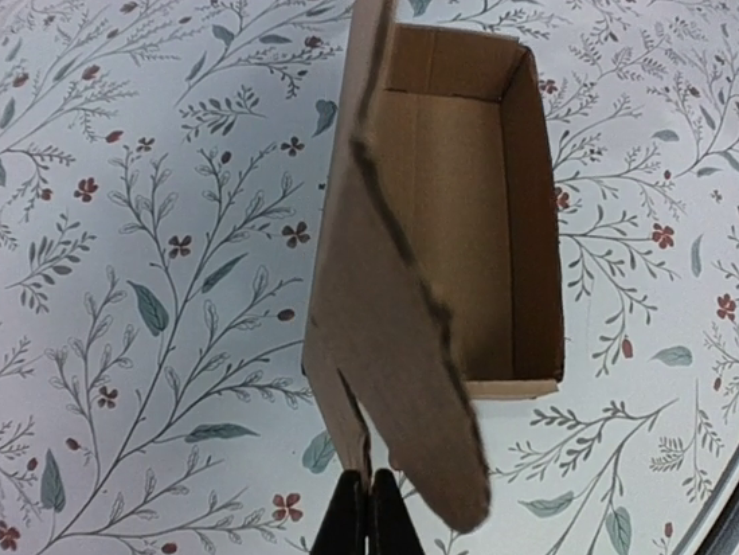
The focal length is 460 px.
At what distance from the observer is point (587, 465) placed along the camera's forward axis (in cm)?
19.6

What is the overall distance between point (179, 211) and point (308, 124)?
8.9 centimetres

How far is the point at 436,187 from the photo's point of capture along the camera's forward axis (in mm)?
237

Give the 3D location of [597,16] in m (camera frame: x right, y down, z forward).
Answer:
(0.189, -0.212, 0.303)

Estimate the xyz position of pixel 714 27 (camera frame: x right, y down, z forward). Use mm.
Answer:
(347, -244, 319)

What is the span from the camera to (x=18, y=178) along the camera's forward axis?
23.7 centimetres

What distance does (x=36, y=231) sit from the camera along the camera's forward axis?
0.741ft

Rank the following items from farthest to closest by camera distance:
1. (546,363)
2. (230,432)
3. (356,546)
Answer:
(230,432) → (546,363) → (356,546)

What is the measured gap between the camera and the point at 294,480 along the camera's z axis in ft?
0.63

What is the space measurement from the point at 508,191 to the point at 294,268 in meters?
0.12

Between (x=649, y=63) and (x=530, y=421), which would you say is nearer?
(x=530, y=421)

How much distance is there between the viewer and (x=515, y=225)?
0.23 m

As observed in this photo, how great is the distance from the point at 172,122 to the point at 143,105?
30 millimetres

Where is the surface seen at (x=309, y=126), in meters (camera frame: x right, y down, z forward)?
(-0.035, -0.087, 0.253)

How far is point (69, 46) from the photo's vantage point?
0.28m

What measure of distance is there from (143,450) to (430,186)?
0.20 metres

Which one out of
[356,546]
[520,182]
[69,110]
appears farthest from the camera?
[69,110]

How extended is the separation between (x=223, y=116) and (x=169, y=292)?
0.366 ft

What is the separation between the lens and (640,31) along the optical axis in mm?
302

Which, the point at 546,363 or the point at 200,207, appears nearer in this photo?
the point at 546,363

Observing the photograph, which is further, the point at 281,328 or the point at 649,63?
the point at 649,63

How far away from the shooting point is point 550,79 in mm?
274

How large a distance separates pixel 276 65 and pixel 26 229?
191 mm
